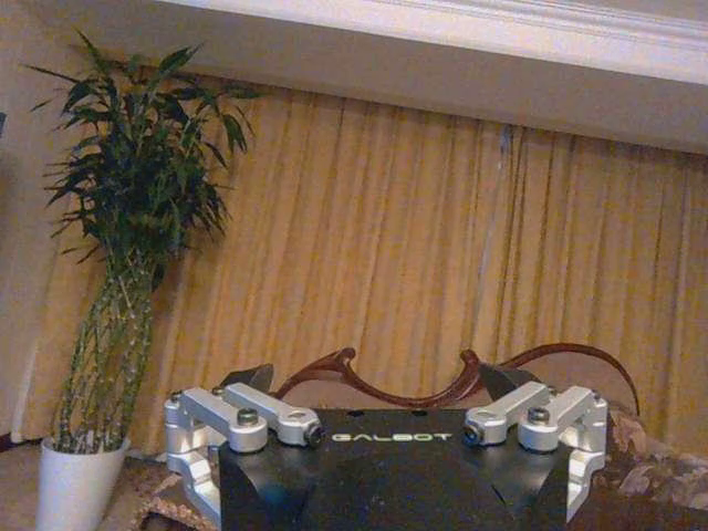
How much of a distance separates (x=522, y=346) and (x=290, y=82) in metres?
2.049

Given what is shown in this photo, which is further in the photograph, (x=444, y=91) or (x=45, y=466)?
(x=444, y=91)

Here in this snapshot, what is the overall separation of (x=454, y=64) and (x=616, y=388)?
5.508 feet

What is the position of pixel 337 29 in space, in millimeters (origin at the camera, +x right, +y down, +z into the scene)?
(-75, -1056, 1894)

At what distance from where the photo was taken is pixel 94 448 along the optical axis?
1840mm

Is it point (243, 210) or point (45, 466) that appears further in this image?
point (243, 210)

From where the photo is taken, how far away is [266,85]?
2.666 meters

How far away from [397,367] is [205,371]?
3.668 ft

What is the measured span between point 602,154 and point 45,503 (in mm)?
3359

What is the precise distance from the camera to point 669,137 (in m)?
2.419

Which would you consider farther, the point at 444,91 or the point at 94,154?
the point at 444,91

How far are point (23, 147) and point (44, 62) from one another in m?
0.449

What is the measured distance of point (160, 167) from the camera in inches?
73.83

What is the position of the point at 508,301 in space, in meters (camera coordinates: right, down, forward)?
(0.904, 0.183, 2.563)

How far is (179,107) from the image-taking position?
2.041 m

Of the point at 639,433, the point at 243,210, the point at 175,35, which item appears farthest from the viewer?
the point at 243,210

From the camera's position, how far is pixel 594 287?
260.2 cm

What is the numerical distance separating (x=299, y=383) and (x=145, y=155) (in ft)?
3.920

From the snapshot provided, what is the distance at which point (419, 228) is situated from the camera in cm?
260.6

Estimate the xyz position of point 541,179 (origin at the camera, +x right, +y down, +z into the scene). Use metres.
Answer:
(1.145, -0.558, 2.663)

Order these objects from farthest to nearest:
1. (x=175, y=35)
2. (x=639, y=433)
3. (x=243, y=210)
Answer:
(x=243, y=210) > (x=175, y=35) > (x=639, y=433)

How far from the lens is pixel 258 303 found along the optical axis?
8.425 feet

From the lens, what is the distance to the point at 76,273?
2541mm
